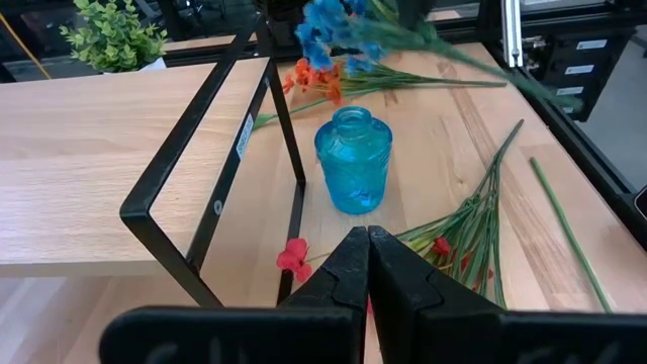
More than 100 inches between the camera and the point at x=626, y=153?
no
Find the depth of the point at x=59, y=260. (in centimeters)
14.1 centimeters
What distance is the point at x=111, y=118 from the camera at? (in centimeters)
22.9 centimeters
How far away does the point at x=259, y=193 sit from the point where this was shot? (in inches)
14.7 inches
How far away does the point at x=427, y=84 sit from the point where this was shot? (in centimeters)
50.9 centimeters
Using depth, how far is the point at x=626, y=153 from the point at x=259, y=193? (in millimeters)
1888 millimeters
